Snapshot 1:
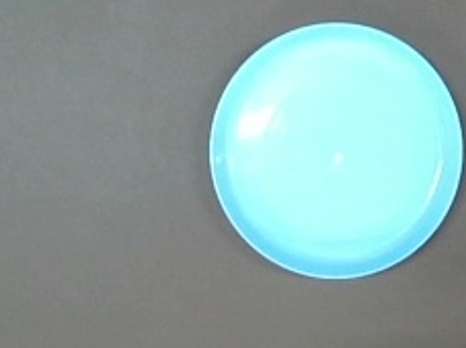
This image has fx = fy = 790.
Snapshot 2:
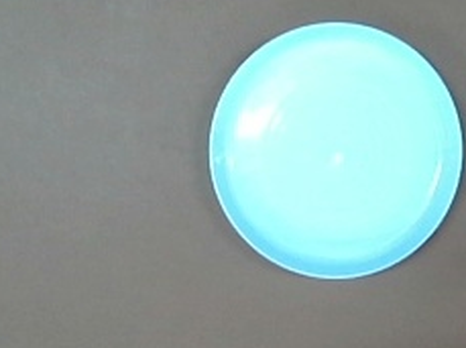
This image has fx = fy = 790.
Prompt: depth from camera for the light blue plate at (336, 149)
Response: about 58.9 cm

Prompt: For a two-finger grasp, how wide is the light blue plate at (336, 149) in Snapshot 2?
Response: about 18.8 cm

